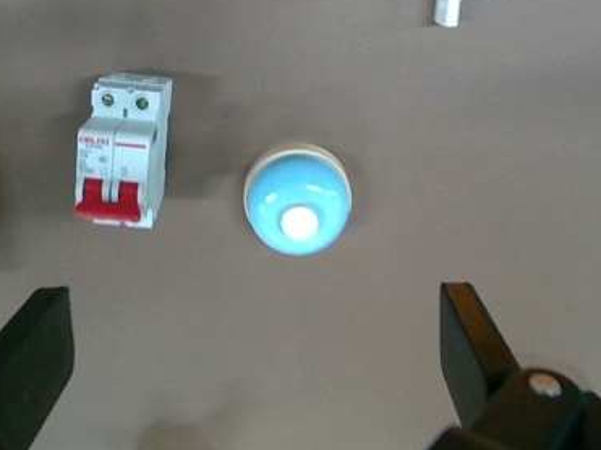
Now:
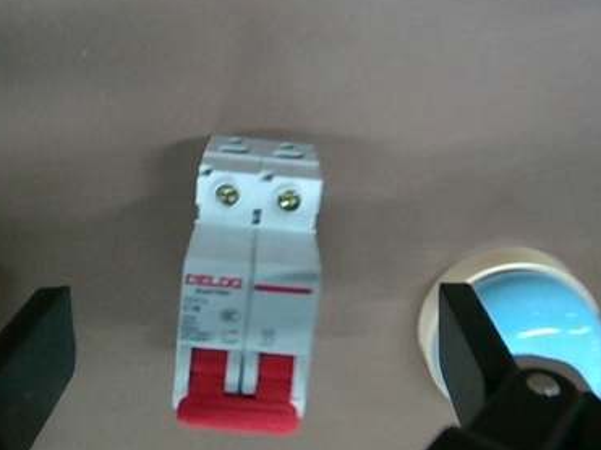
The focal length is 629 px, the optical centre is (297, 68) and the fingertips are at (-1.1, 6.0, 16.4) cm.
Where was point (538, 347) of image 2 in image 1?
[303, 199]
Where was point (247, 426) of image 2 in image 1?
[113, 217]
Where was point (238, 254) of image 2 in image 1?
[109, 128]
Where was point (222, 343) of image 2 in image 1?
[100, 175]
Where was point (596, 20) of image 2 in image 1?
[343, 3]
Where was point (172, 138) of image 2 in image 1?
[87, 74]
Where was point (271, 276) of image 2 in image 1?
[124, 138]
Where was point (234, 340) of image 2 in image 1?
[106, 173]
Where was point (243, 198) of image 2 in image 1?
[117, 102]
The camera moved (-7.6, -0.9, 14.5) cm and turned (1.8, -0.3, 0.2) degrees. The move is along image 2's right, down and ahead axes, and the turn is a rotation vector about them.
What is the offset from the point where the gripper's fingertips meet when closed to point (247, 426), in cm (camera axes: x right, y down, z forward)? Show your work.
Same point in image 1: (113, 217)
Lens distortion: small
Without the rotation = (113, 217) rotated by (-1.8, 0.3, -0.2) degrees = (116, 238)
Parallax in y = 238 - 426 = -188 px
Pixels from centre = 238 - 68 = 170 px
Depth = (focal length · move down - pixels from centre · move ahead) / parallax = (629 · (-0.9) - 170 · 14.5) / (-188) = (-566.1 - 2465) / (-188) = -3031.1 / (-188) = 16.1 cm
Right of the camera = (x - centre x) · depth / focal length = (247 - 297) · 16.1 / 629 = -1.3 cm
Down from the camera = (y - centre y) · depth / focal length = (426 - 68) · 16.1 / 629 = 9.2 cm
Offset = (right, down, depth) - fingertips = (-1.3, 9.2, 16.1) - (-1.1, 6.0, 16.4) = (-0.2, 3.2, -0.3) cm
Would the fingertips close on that exact spot? no
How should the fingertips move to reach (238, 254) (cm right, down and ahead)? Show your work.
Same point in image 1: (109, 128)
Lens distortion: small
Without the rotation = (109, 128) rotated by (-1.8, 0.3, -0.2) degrees = (112, 149)
Parallax in x = 112 - 238 = -126 px
Pixels from centre = 112 - 297 = -185 px
Depth = (focal length · move right - pixels from centre · move ahead) / parallax = (629 · (-7.6) - (-185) · 14.5) / (-126) = (-4780.4 - (-2682.5)) / (-126) = -2097.9 / (-126) = 16.7 cm
Right of the camera = (x - centre x) · depth / focal length = (238 - 297) · 16.7 / 629 = -1.6 cm
Down from the camera = (y - centre y) · depth / focal length = (254 - 68) · 16.7 / 629 = 4.9 cm
Offset = (right, down, depth) - fingertips = (-1.6, 4.9, 16.7) - (-1.1, 6.0, 16.4) = (-0.5, -1.1, 0.3) cm
Would the fingertips close on that exact spot? yes
